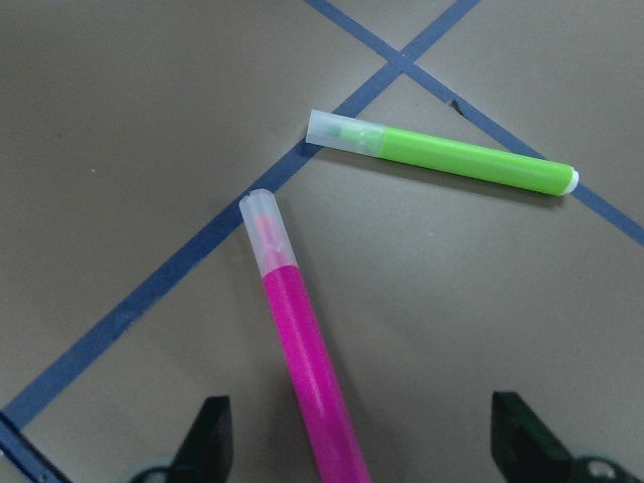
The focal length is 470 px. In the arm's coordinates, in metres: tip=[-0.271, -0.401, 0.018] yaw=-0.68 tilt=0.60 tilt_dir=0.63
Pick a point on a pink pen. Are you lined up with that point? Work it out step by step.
Pink pen: at (307, 373)
Going straight down, the gripper lands at: (352, 413)
Offset right in the picture ≈ -0.017 m
Offset up in the picture ≈ 0.013 m
Picture right, in the arm's axes = (cos(yaw), sin(yaw)) = (cos(-0.68), sin(-0.68)) = (0.778, -0.629)
Picture up, in the arm's axes = (-sin(yaw), cos(yaw)) = (0.629, 0.778)
Move = offset right × picture right + offset up × picture up = -0.017 × (0.778, -0.629) + 0.013 × (0.629, 0.778) = (-0.005, 0.021) m
Target = tip + move = (-0.271, -0.401) + (-0.005, 0.021) = (-0.276, -0.380) m
Distance to move = √((-0.005)² + 0.021²) = 0.022 m
Lined up (within 0.02 m)? 0.022 ≥ 0.02, so no
